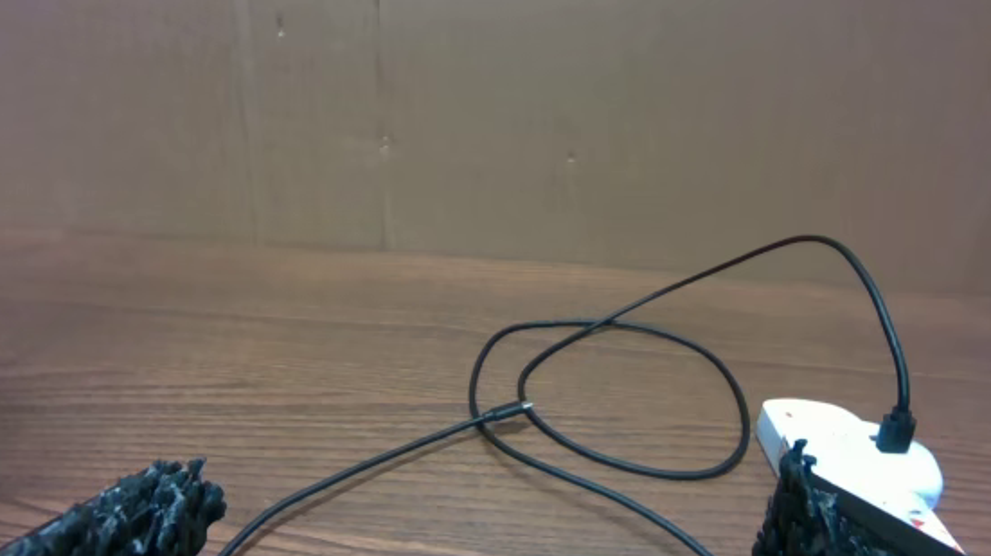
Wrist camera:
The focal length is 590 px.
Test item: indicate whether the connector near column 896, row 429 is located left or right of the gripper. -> right
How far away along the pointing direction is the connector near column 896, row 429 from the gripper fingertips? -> Something like 15.8 cm.
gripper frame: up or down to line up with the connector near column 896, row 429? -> You'd move down.
